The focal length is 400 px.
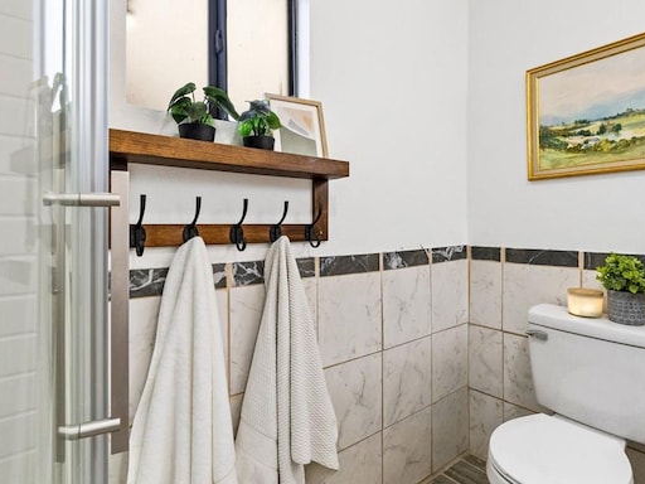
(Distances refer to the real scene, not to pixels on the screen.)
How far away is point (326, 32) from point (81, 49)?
0.93m

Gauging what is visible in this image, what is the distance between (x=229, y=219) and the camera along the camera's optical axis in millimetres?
1099

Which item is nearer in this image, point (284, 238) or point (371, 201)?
point (284, 238)

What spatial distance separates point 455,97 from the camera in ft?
5.68

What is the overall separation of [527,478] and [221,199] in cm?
107

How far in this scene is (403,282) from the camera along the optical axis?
151 cm

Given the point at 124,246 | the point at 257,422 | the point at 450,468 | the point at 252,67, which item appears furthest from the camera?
the point at 450,468

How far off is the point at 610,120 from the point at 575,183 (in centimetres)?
23

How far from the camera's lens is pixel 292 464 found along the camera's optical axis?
1.09 metres

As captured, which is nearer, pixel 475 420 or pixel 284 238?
pixel 284 238

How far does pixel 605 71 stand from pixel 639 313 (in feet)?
2.72

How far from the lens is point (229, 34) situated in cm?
124

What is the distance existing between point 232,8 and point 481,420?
1.85 m

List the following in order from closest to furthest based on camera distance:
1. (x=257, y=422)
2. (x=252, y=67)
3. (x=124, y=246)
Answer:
(x=124, y=246), (x=257, y=422), (x=252, y=67)

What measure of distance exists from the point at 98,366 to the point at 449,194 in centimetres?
147

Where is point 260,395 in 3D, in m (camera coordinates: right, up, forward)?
(-0.16, -0.40, 1.05)

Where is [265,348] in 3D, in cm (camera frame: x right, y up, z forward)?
(-15, -28, 107)

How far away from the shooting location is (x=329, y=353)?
1294 mm

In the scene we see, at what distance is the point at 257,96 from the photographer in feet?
4.27

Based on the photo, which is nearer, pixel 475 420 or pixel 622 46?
pixel 622 46

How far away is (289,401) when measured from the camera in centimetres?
108

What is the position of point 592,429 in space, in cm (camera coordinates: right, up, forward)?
(86, -59, 125)

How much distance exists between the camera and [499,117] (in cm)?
166
